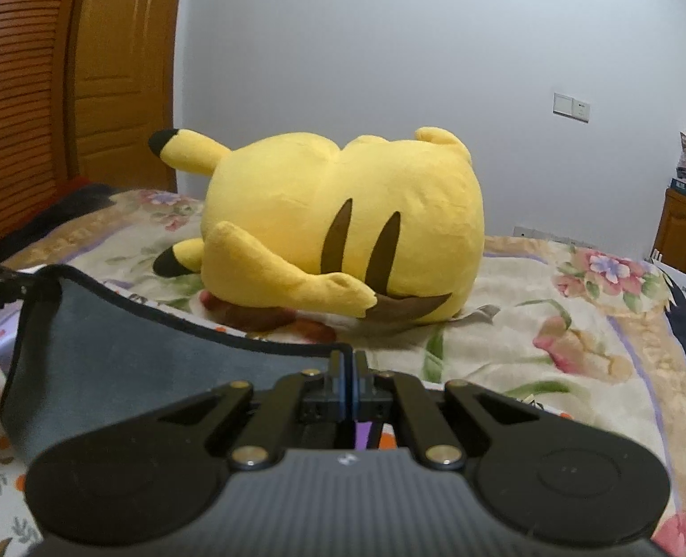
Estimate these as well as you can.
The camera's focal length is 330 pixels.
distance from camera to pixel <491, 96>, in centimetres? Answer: Around 108.5 cm
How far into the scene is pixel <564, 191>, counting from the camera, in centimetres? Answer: Around 113.7 cm
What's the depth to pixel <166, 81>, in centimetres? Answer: Around 136.9 cm
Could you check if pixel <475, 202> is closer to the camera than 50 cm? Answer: Yes
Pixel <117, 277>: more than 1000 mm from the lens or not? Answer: No
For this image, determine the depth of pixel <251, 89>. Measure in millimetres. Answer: Around 1370 mm
